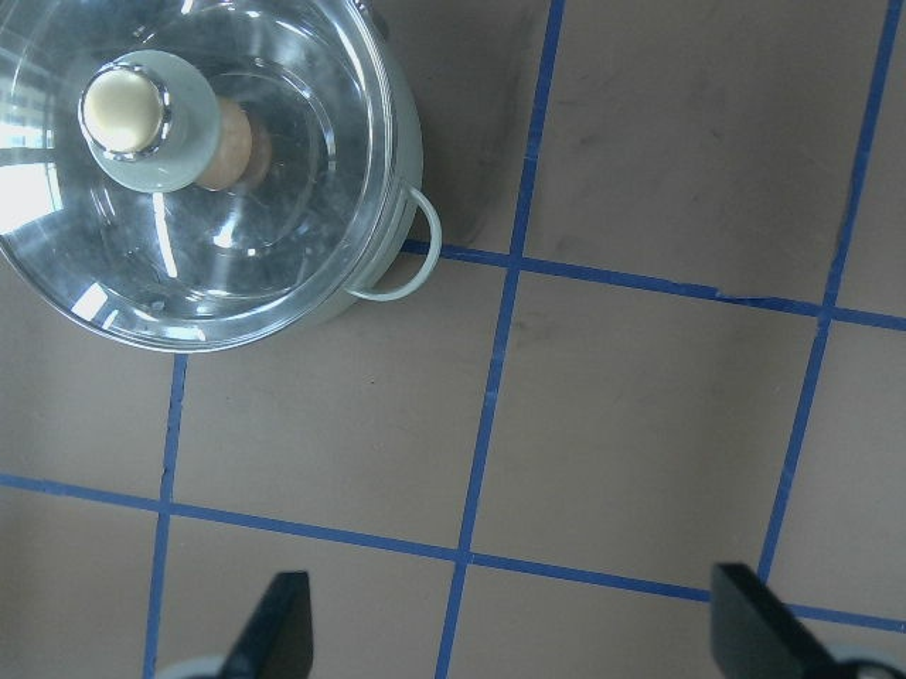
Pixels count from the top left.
(1) Distance the end effector must still advance to come level with the lid?
A. 17 centimetres B. 12 centimetres
Solution: A. 17 centimetres
(2) which direction should the robot hand go, and how much, to face the lid straight on
A. right by 14 centimetres; up by 14 centimetres B. left by 14 centimetres; up by 14 centimetres C. right by 14 centimetres; down by 14 centimetres D. left by 14 centimetres; down by 14 centimetres
Solution: B. left by 14 centimetres; up by 14 centimetres
